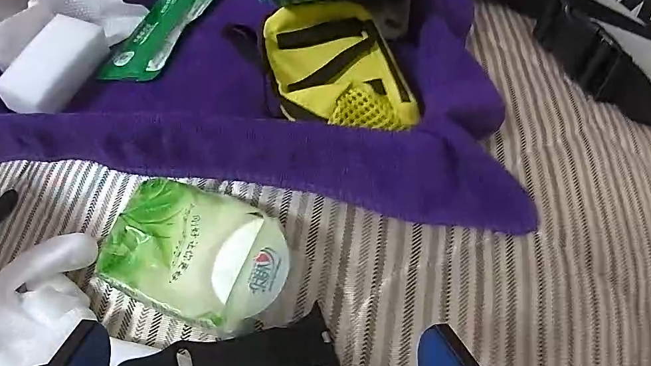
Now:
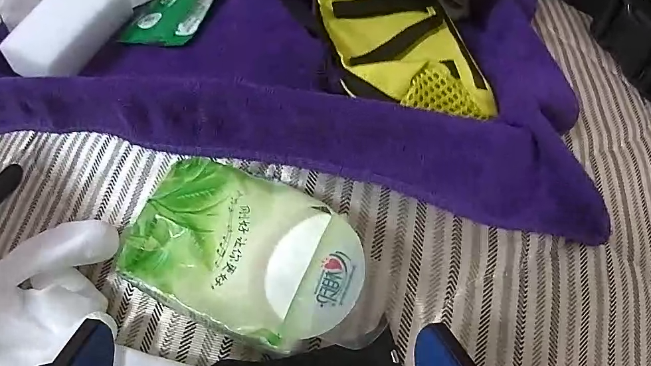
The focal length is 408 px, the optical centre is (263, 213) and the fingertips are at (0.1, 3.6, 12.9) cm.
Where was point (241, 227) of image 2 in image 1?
[193, 233]
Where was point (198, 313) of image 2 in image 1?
[158, 303]
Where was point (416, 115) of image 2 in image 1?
[342, 131]
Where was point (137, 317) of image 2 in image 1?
[115, 312]
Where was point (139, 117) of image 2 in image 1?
[114, 146]
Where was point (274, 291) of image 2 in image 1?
[218, 283]
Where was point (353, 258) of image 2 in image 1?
[279, 252]
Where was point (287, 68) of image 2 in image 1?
[239, 95]
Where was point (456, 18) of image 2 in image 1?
[392, 37]
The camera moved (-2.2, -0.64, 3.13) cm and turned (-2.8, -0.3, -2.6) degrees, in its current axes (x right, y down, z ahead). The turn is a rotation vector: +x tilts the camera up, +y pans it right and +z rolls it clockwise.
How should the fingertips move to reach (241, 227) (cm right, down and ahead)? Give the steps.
Match in image 1: (193, 233)
Lens distortion: small
Without the rotation = (193, 233) rotated by (2.8, 0.3, 2.6) degrees = (195, 210)
Shift in x = 195 - 241 = -46 px
Pixels from centre = 195 - 263 = -68 px
Depth = (focal length * move right - pixels from centre * move ahead) / shift = (408 * (-2.2) - (-68) * 3.13) / (-46) = (-897.6 - (-212.84)) / (-46) = -684.76 / (-46) = 14.9 cm
Right of the camera = (x - centre x) * depth / focal length = (241 - 263) * 14.9 / 408 = -0.8 cm
Down from the camera = (y - centre y) * depth / focal length = (227 - 213) * 14.9 / 408 = 0.5 cm
Offset = (right, down, depth) - fingertips = (-0.8, 0.5, 14.9) - (0.1, 3.6, 12.9) = (-0.9, -3.1, 2.0) cm
Between the fingers? no
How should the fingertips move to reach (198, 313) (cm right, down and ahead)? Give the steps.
Match in image 1: (158, 303)
Lens distortion: too large to triangulate
Depth by eye ≈ 13.4 cm
Right of the camera = (x - centre x) * depth / focal length = (198 - 263) * 13.4 / 408 = -2.1 cm
Down from the camera = (y - centre y) * depth / focal length = (313 - 213) * 13.4 / 408 = 3.3 cm
Offset = (right, down, depth) - fingertips = (-2.1, 3.3, 13.4) - (0.1, 3.6, 12.9) = (-2.2, -0.3, 0.5) cm
Between the fingers? maybe
